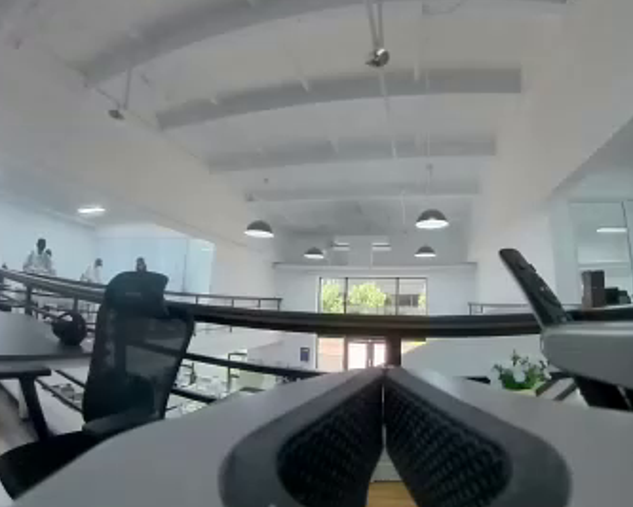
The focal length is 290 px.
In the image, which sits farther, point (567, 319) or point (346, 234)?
point (346, 234)

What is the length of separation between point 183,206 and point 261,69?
294.2 cm

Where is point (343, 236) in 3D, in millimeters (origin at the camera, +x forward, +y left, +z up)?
(6468, -593, 384)

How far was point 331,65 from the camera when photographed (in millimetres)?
3110

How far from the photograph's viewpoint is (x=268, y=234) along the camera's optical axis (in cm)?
514.8

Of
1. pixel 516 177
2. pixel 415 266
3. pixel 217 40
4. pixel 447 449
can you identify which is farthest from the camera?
pixel 415 266

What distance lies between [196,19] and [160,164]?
271.5 cm

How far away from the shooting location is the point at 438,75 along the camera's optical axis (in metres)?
2.982

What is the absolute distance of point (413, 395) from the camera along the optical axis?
0.087 m

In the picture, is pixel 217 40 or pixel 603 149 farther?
pixel 217 40

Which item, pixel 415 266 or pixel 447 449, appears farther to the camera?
pixel 415 266

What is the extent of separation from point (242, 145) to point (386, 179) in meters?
2.817

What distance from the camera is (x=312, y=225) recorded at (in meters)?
6.554

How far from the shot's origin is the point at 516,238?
3.961 m

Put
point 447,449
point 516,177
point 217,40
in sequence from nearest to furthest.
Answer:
point 447,449 < point 217,40 < point 516,177

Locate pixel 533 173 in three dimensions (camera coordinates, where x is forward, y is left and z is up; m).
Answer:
(2.846, -2.666, 0.977)

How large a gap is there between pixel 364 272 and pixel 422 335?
211.23 inches

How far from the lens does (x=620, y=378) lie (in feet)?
0.266

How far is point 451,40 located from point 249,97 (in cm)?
279.9

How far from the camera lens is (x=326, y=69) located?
3174mm

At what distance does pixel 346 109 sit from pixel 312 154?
1317 millimetres

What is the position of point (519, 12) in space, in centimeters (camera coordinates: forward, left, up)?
(163.3, -172.5, 217.1)

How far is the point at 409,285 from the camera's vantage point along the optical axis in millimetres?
5982
